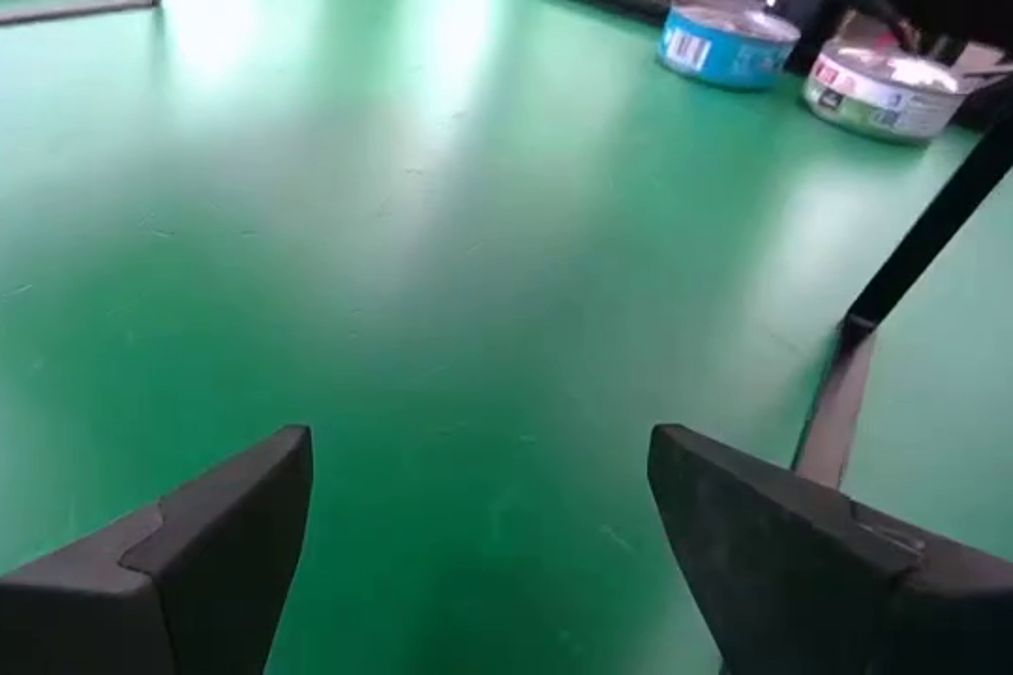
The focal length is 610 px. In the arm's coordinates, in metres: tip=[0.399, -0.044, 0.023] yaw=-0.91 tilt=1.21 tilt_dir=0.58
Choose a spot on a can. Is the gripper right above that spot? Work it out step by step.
Can: at (725, 44)
Where the gripper would land: (445, 541)
Offset right in the image ~ 0.177 m
Offset up in the image ~ 0.342 m
Image right, in the arm's axes = (cos(yaw), sin(yaw)) = (cos(-0.91), sin(-0.91)) = (0.614, -0.790)
Image up, in the arm's axes = (-sin(yaw), cos(yaw)) = (0.790, 0.614)
Move = offset right * image right + offset up * image up = 0.177 * (0.614, -0.790) + 0.342 * (0.790, 0.614) = (0.379, 0.070) m
Goal = tip + move = (0.399, -0.044) + (0.379, 0.070) = (0.778, 0.026) m
Distance to move = sqrt(0.379**2 + 0.070**2) = 0.385 m
Lined up (within 0.02 m)? 0.385 >= 0.02, so no
